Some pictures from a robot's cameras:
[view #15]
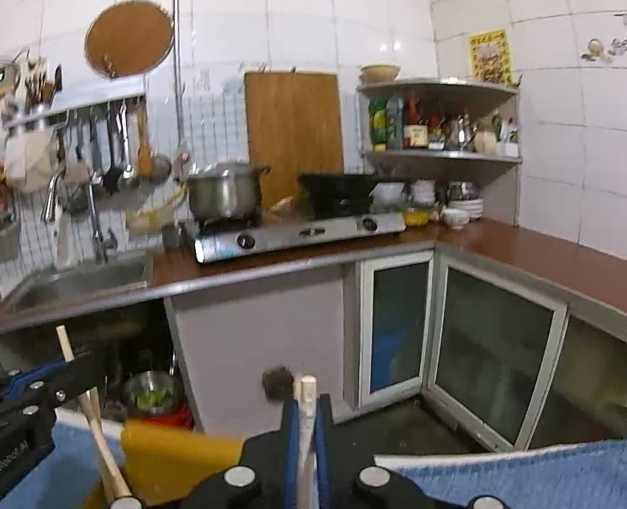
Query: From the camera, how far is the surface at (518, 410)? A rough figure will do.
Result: That's 1.0 m.
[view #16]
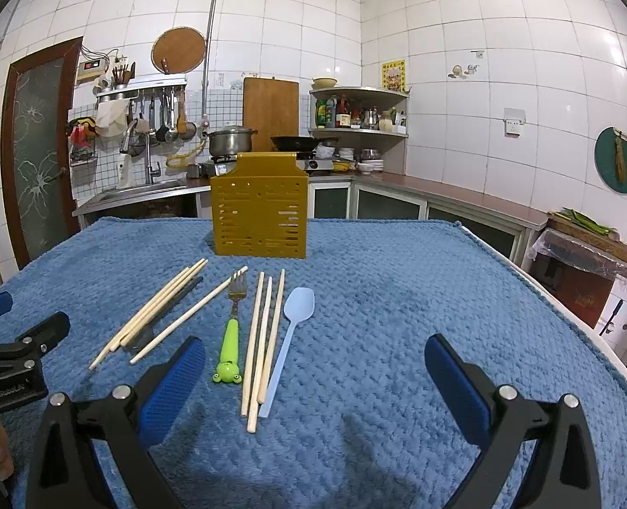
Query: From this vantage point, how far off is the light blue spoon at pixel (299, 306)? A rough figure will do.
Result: Its depth is about 0.3 m.
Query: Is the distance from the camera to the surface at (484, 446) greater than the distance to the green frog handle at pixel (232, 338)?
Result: No
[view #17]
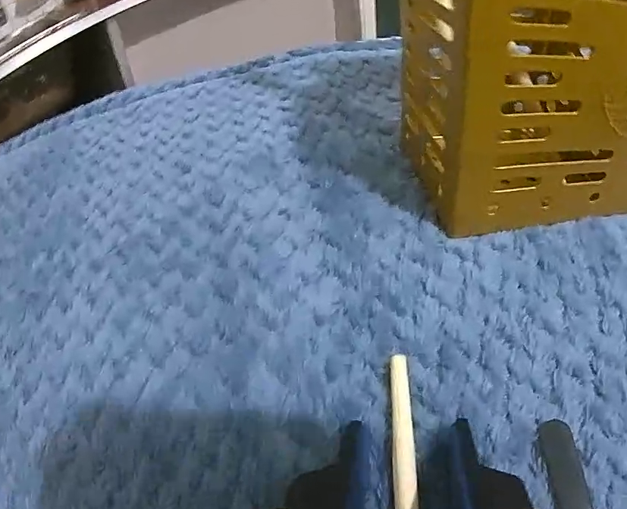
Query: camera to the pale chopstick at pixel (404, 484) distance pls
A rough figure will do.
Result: 0.1 m, roughly.
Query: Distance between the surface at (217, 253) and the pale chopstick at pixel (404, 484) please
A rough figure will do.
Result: About 0.1 m apart.
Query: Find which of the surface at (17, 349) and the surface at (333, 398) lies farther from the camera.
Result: Probably the surface at (17, 349).
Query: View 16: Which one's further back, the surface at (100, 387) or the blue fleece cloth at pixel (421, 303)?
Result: The farther one is the blue fleece cloth at pixel (421, 303).
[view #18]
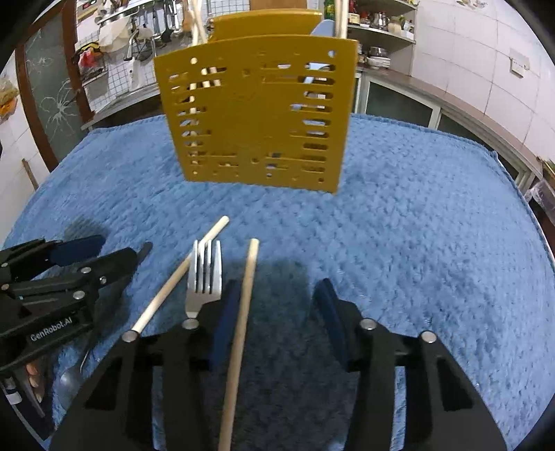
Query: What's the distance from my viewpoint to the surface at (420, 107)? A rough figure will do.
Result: That's 0.7 m.
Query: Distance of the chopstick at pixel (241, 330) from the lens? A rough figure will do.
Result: That's 0.1 m.
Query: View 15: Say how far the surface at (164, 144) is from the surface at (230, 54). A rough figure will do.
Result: Close to 0.5 m.
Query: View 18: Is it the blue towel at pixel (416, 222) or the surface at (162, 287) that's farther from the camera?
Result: My answer is the blue towel at pixel (416, 222).
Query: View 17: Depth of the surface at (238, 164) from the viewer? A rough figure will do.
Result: Depth: 0.2 m.
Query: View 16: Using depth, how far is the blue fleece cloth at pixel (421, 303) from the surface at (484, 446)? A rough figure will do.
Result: 0.3 m or so.
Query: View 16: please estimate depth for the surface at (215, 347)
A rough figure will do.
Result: Looks like 0.2 m.
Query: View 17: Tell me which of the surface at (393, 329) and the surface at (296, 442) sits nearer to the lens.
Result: I'd say the surface at (296, 442).
